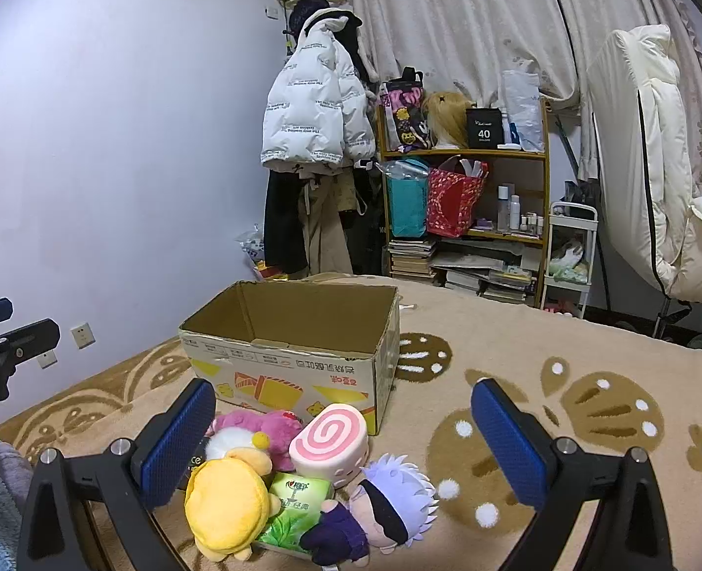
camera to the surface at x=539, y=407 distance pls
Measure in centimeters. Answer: 29.7 centimeters
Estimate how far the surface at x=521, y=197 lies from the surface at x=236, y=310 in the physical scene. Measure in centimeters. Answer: 123.9 centimeters
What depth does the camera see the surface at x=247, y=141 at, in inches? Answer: 52.3 inches
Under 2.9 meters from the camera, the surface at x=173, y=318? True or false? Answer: true
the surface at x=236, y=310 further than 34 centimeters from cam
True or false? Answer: true
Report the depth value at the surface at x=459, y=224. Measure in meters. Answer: 1.095 meters
